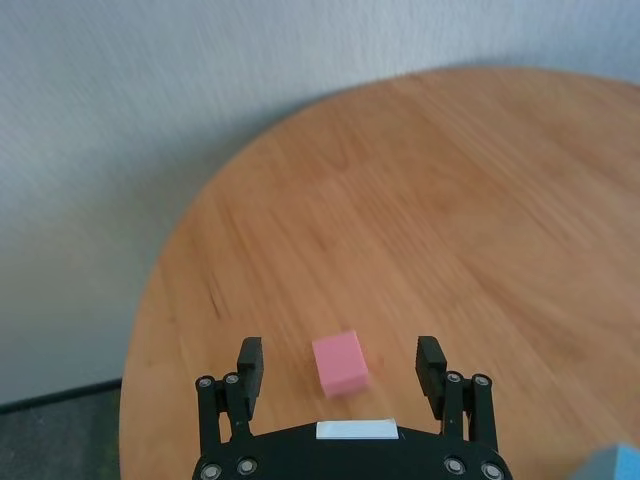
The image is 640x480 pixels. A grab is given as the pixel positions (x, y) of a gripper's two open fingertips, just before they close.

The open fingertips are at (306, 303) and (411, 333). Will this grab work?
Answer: No

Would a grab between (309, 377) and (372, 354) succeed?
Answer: Yes

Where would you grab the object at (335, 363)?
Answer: [[305, 378], [378, 358]]

